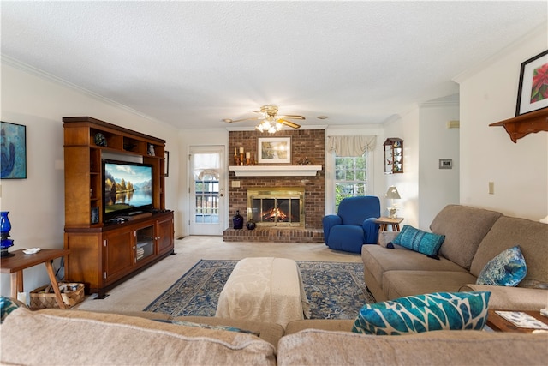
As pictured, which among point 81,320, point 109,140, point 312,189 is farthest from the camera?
point 312,189

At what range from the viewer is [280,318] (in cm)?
178

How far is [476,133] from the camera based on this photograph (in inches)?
98.3

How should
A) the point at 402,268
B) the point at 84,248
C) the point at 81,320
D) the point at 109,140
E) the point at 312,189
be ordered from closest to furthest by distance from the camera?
the point at 81,320 < the point at 402,268 < the point at 84,248 < the point at 109,140 < the point at 312,189

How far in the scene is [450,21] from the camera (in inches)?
67.6

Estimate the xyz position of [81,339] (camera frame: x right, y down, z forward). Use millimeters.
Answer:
(-450, 367, 576)

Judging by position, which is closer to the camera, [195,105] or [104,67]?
[104,67]

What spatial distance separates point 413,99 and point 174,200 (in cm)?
479

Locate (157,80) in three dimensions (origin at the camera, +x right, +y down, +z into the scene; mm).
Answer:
(-1302, -1144, 2740)

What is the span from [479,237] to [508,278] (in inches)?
26.3

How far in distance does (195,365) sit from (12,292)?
7.99 ft

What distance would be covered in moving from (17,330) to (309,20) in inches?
79.9

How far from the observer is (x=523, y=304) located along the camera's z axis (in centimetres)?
119

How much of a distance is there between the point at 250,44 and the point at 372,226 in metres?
3.18

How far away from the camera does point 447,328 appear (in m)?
0.75

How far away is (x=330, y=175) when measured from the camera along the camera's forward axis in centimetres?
532

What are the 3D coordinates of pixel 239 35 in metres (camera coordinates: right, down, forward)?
(-0.26, -1.12, 1.88)

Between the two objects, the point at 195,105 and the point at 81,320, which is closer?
the point at 81,320

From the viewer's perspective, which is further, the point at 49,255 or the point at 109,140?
the point at 109,140

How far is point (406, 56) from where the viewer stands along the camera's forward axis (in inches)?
87.4

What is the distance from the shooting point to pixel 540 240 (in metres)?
1.47

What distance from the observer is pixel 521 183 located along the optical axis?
1.99 meters

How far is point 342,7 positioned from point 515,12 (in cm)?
118
